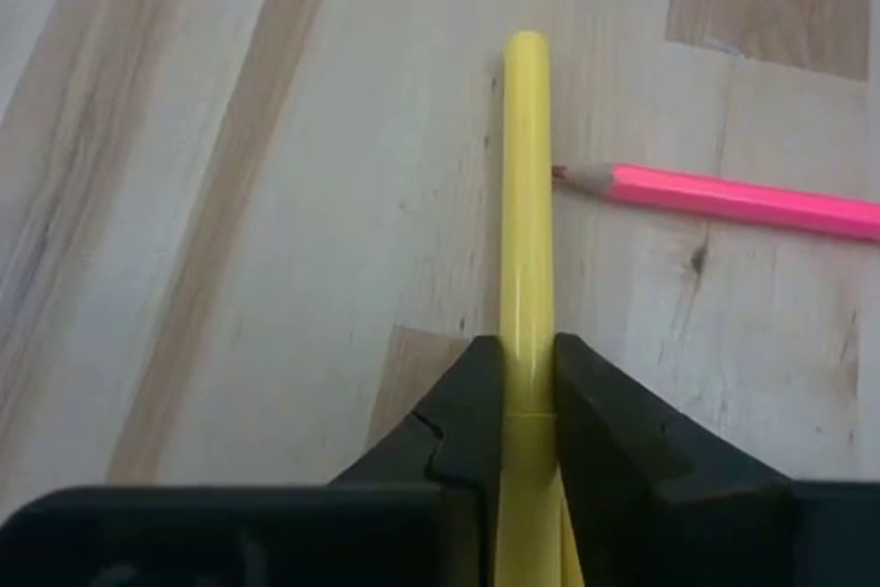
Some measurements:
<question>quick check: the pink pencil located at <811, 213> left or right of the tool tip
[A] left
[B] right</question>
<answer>B</answer>
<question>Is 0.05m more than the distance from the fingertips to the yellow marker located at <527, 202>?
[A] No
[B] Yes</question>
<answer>B</answer>
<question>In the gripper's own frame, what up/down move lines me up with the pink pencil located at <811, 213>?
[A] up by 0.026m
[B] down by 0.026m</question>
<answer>A</answer>
